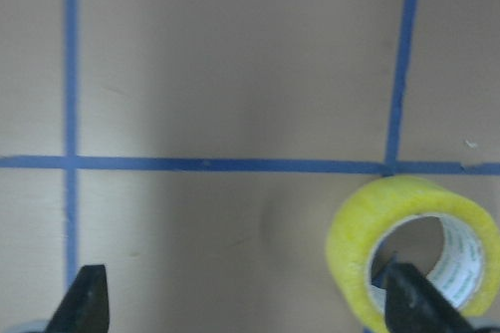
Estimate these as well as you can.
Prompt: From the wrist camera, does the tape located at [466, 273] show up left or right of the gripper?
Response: The tape located at [466, 273]? right.

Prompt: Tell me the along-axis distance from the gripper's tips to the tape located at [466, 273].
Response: Estimated 16.6 cm.

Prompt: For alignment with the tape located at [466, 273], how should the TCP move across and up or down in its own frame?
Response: It's 16.7 cm to the right and 7.4 cm down.

